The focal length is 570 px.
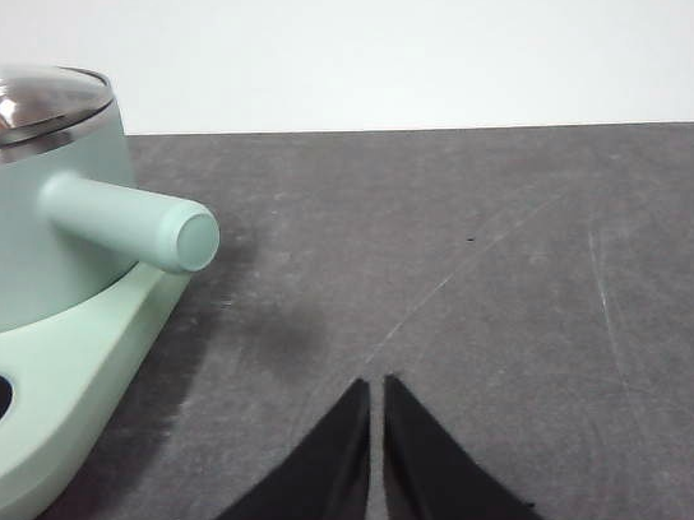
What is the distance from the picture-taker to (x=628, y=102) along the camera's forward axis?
68.6 centimetres

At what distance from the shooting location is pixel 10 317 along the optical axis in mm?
284

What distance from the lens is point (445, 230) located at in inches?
18.87

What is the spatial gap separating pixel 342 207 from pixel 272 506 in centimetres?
46.2

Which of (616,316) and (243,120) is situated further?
(243,120)

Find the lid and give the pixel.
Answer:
(26, 97)

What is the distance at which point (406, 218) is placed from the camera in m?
0.503

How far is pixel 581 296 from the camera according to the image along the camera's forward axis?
0.385m

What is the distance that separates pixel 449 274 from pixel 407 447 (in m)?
0.335

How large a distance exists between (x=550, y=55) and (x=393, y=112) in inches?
7.68

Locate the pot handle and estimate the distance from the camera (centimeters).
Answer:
[133, 223], 24.4 centimeters

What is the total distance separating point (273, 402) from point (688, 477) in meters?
0.205

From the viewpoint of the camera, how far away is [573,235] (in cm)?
46.0

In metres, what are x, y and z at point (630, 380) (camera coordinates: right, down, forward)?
(0.156, 0.067, 0.312)

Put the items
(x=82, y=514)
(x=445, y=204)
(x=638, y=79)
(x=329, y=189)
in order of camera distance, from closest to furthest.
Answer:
(x=82, y=514), (x=445, y=204), (x=329, y=189), (x=638, y=79)

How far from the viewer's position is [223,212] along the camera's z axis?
1.740ft

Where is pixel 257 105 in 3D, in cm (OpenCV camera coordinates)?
(-11.1, -19.2, 71.7)

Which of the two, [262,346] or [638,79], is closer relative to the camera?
[262,346]

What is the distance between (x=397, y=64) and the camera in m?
0.683
